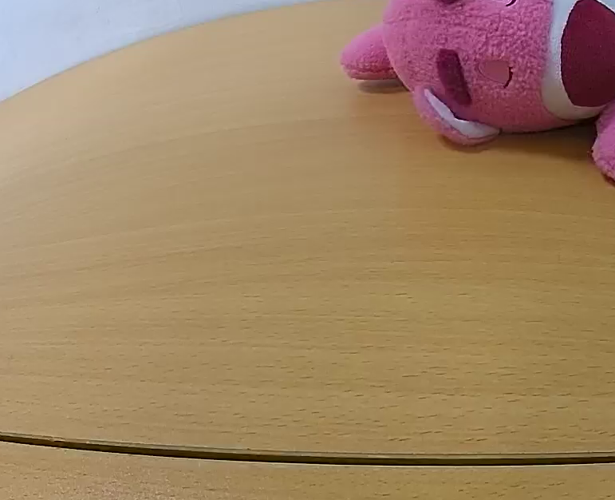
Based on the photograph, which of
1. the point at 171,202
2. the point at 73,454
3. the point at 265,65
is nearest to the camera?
the point at 73,454

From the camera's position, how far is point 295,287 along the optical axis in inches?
6.39

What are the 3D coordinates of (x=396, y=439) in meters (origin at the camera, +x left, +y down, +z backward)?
(-0.021, 0.047, -0.114)

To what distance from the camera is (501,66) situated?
6.91 inches

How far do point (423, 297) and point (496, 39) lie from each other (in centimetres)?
10.7

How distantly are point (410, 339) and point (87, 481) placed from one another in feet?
0.358

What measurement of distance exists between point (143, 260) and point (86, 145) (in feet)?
0.633

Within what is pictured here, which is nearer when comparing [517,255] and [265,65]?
[517,255]

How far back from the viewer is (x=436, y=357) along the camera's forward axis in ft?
0.422

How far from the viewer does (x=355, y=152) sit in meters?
0.218

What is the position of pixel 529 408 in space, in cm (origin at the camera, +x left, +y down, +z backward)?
(-5.6, 3.9, -11.0)

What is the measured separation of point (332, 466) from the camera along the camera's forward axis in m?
0.115

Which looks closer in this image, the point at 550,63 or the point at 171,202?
the point at 550,63

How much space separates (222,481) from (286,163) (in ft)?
0.481

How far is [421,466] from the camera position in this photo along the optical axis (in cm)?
10.9

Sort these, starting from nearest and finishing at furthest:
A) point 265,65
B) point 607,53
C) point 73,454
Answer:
1. point 73,454
2. point 607,53
3. point 265,65

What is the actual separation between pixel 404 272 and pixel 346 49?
19.3 cm

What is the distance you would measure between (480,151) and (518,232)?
5.7 cm

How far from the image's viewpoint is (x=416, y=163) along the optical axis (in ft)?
0.657

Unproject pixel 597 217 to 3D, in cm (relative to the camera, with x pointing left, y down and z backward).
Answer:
(-10.3, -1.6, -15.6)

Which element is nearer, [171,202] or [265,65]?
[171,202]

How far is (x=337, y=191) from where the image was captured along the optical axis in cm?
19.7

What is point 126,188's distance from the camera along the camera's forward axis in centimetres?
25.7
